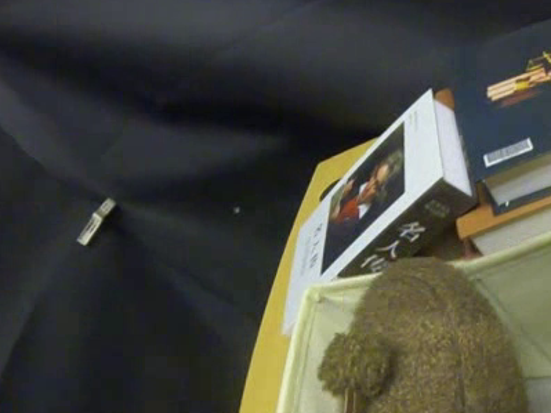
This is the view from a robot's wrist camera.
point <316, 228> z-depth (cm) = 58
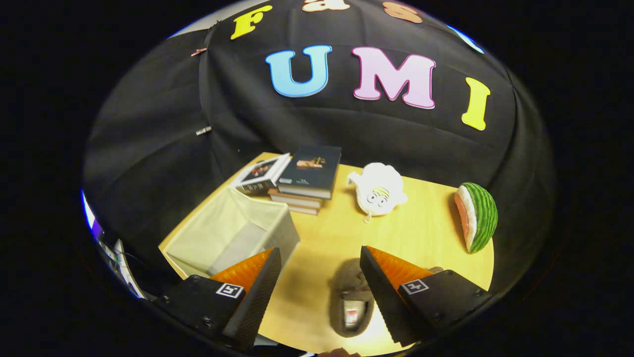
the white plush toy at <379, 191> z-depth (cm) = 45
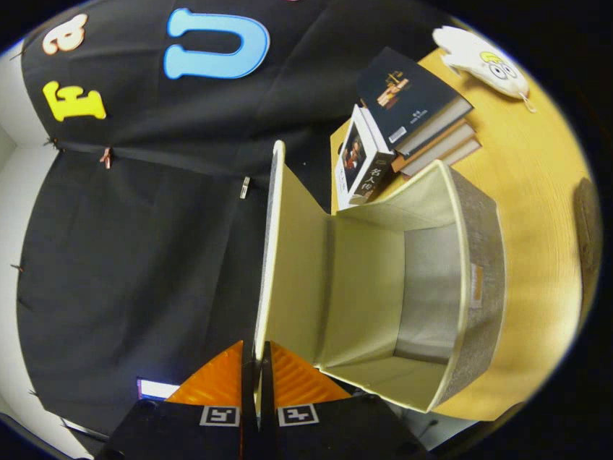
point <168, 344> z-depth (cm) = 71
